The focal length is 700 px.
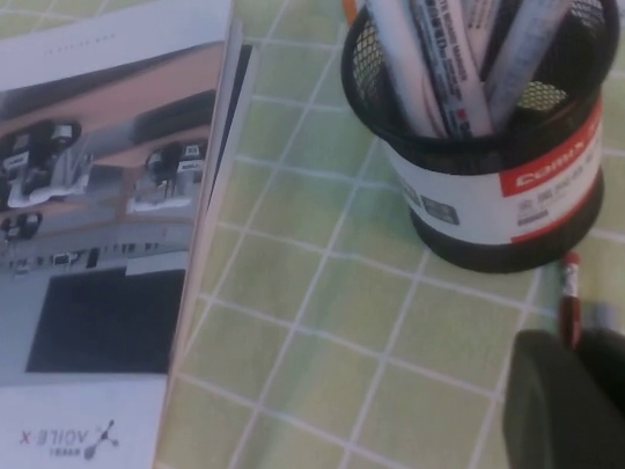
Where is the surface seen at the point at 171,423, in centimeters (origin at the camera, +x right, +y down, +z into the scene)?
(-6.7, 9.0, 32.8)

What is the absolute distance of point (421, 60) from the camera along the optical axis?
247mm

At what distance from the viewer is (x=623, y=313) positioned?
11.24 inches

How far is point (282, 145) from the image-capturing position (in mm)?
393

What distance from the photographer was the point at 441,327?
0.308 metres

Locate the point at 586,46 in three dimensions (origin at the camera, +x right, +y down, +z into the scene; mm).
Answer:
(93, -64, 245)

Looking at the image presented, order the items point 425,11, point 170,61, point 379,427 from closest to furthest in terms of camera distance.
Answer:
point 425,11
point 379,427
point 170,61

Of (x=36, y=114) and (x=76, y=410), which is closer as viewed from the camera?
(x=76, y=410)

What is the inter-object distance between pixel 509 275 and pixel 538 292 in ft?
0.047

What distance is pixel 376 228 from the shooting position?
1.132ft

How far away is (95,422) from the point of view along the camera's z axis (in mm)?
313

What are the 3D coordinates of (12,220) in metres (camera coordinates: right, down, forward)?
(-0.171, -0.008, 0.397)

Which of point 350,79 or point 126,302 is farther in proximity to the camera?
point 126,302

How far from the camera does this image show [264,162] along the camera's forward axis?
1.284 ft

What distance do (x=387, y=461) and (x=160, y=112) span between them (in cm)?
23.2

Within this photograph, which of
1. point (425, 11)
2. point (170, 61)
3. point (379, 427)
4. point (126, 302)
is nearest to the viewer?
point (425, 11)

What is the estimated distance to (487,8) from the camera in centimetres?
24.5

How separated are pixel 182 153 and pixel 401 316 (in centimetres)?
15.2

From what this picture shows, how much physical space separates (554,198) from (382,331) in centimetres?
9.6

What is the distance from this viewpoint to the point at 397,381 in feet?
0.993

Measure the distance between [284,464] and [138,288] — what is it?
0.111m

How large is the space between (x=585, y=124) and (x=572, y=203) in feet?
0.135

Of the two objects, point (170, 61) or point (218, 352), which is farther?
point (170, 61)
